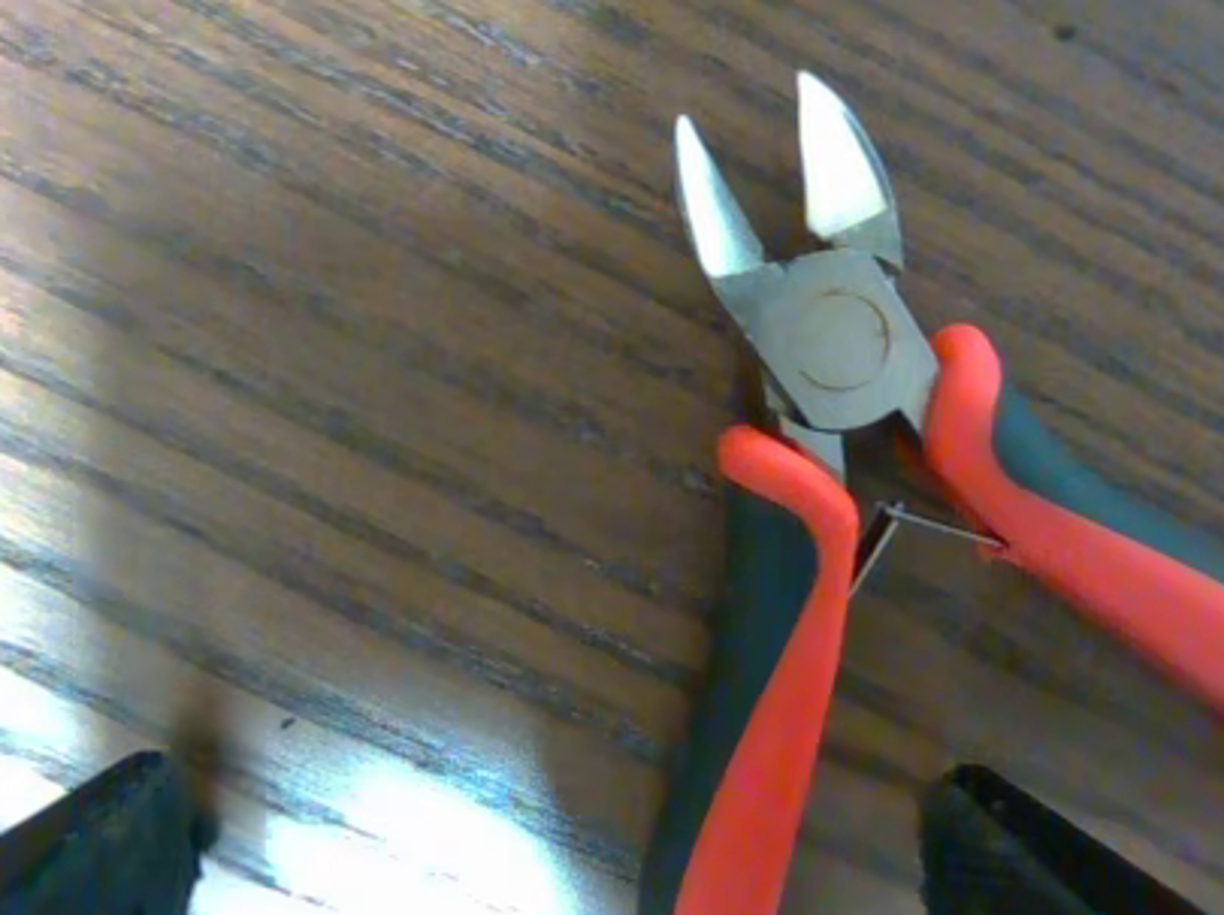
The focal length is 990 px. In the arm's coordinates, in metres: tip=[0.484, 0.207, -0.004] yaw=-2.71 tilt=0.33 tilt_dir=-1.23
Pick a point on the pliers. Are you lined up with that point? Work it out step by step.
Pliers: at (847, 357)
Going straight down, the gripper lands at: (553, 798)
Gap right in the image ~ 0.026 m
Gap up in the image ~ 0.044 m
Image right, in the arm's axes = (cos(yaw), sin(yaw)) = (cos(-2.71), sin(-2.71)) = (-0.908, -0.418)
Image up, in the arm's axes = (-sin(yaw), cos(yaw)) = (0.418, -0.908)
Move = gap right * image right + gap up * image up = 0.026 * (-0.908, -0.418) + 0.044 * (0.418, -0.908) = (-0.005, -0.051) m
Goal = tip + move = (0.484, 0.207) + (-0.005, -0.051) = (0.479, 0.156) m
Length of the move = sqrt((-0.005)**2 + (-0.051)**2) = 0.051 m
Lined up (within 0.02 m)? 0.051 >= 0.02, so no
